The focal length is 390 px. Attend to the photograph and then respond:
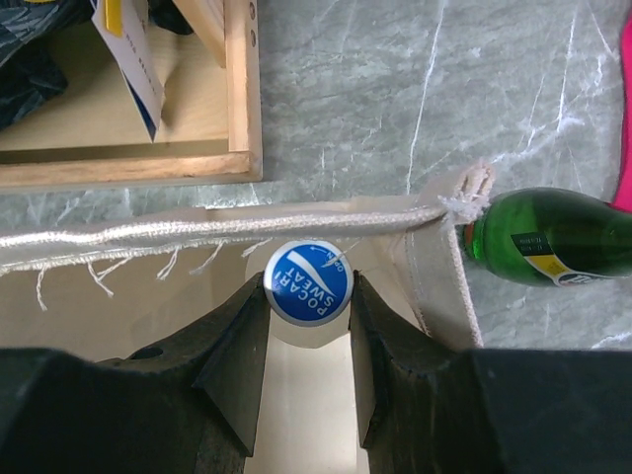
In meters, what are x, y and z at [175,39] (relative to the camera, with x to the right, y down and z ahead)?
(-0.126, -0.166, 0.327)

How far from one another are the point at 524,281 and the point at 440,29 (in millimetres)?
221

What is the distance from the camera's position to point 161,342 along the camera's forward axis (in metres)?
0.081

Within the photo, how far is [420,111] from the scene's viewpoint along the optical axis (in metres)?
0.331

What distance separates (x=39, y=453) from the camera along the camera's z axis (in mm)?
35

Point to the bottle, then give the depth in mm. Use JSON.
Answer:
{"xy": [308, 280], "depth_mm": 134}

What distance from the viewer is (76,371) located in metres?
0.039

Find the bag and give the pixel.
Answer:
(197, 231)

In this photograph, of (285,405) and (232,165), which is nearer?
(232,165)

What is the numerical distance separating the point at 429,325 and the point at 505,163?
276 millimetres

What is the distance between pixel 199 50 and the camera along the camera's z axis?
1.071ft

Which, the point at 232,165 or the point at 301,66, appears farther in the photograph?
the point at 301,66

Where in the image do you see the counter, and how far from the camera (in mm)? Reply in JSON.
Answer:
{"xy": [395, 89], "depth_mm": 331}

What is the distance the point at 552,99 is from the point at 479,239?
14.6cm

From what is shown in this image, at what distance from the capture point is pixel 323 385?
0.336 meters

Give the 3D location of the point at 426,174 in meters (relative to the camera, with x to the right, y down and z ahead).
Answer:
(0.088, -0.052, 0.332)

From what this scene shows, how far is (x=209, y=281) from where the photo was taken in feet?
1.078

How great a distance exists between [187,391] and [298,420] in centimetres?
31.1

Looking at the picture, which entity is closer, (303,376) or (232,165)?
(232,165)

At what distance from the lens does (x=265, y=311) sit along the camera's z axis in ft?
0.432
